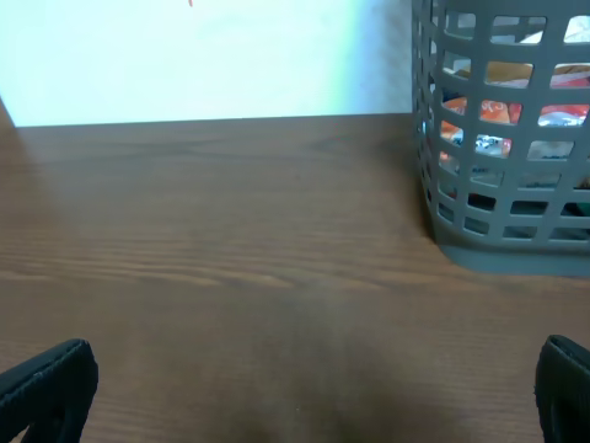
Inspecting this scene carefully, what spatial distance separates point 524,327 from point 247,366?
0.197 m

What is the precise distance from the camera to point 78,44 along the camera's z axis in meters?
0.578

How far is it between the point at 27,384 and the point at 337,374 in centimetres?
22.1

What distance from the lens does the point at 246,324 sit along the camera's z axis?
30.4 cm

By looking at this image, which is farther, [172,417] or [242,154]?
[242,154]

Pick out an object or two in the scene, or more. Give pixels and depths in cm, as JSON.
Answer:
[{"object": "white wall", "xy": [197, 55], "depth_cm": 57.4}]

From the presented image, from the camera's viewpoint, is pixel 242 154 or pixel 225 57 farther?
pixel 225 57

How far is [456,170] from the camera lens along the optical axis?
28.5 centimetres

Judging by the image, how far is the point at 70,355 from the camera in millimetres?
85

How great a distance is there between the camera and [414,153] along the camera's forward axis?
0.499 meters

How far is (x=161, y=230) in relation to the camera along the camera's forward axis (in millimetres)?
407

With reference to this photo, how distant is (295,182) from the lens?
0.462m

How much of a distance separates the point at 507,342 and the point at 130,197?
402 mm

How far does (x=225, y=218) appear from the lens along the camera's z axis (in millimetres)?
415

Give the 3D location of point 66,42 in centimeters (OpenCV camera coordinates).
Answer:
(-33.8, -26.5, 57.7)

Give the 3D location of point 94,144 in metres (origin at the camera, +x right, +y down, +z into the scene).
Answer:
(-0.303, -0.116, 0.591)

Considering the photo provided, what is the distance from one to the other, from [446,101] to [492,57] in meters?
0.055

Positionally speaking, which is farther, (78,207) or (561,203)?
(78,207)
